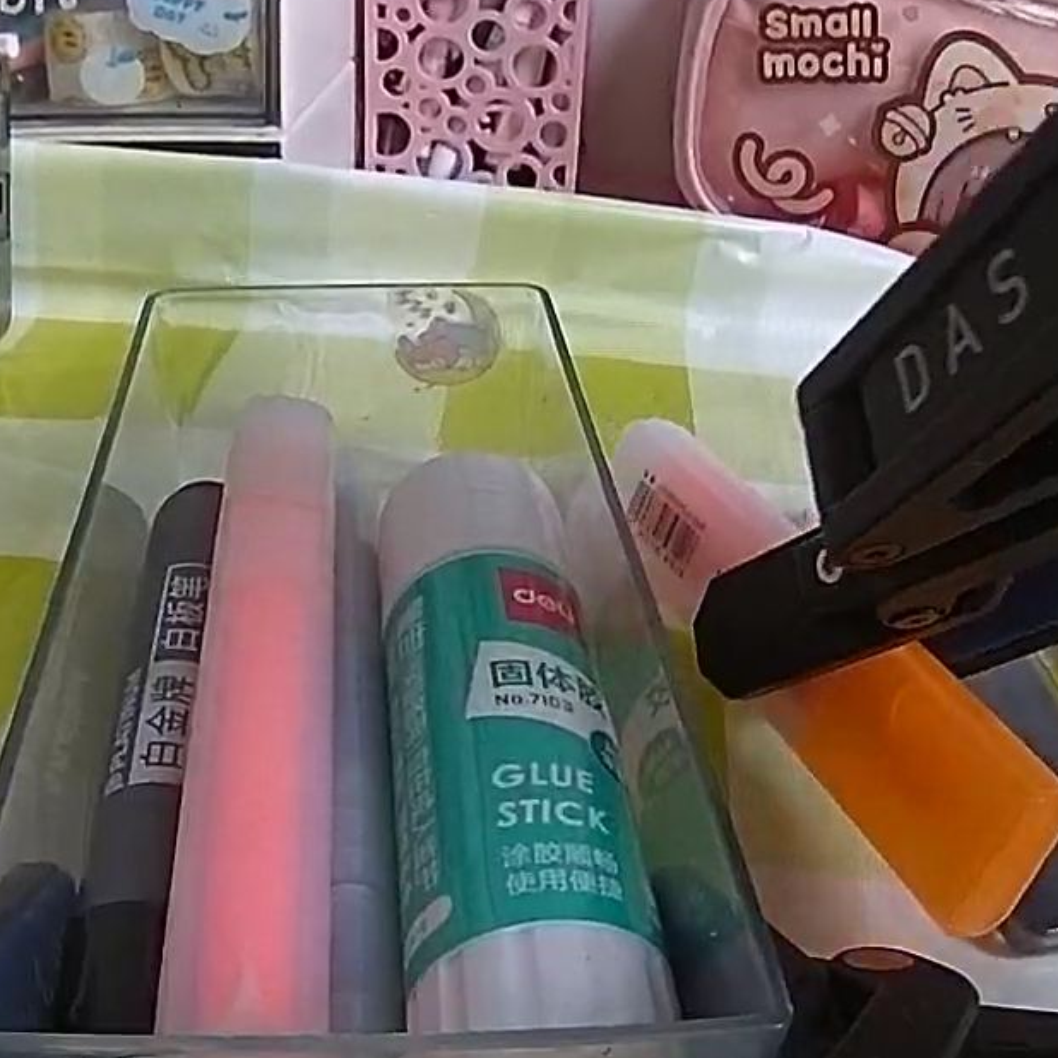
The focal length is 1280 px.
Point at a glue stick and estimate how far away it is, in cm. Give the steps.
Position in the image: (516, 757)
Opposite edges: (388, 748), (617, 735)
Size in pixels = sqrt((617 - 388)^2 + (748 - 735)^2) = 229 px
Physical size: about 2.7 cm
Distance from the camera = focal length * physical size / size in pixels = 1280 * 2.7 / 229 = 15.1 cm
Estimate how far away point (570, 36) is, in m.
0.356
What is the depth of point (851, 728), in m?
0.148
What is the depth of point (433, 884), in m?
0.132
